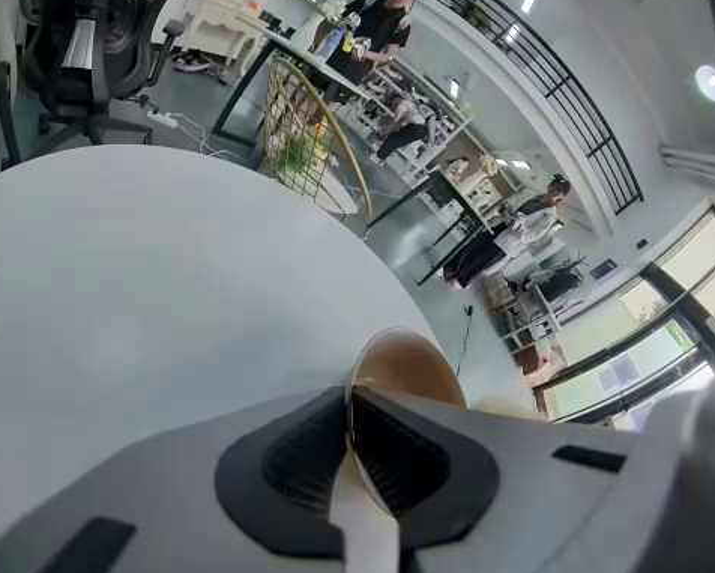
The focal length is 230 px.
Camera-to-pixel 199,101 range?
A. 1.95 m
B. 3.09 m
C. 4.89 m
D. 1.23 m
D
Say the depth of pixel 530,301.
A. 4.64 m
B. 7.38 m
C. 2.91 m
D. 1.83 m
C
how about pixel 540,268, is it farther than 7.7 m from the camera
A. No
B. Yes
A
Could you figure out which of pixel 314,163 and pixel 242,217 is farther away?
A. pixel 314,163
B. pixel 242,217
A
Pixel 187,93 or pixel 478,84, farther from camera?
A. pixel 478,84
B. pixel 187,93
A
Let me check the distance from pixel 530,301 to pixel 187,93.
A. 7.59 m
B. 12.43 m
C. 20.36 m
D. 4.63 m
D
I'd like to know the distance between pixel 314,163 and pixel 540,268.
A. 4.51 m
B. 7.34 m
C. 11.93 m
A
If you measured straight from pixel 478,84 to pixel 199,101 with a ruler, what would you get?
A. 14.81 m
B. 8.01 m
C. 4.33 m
C
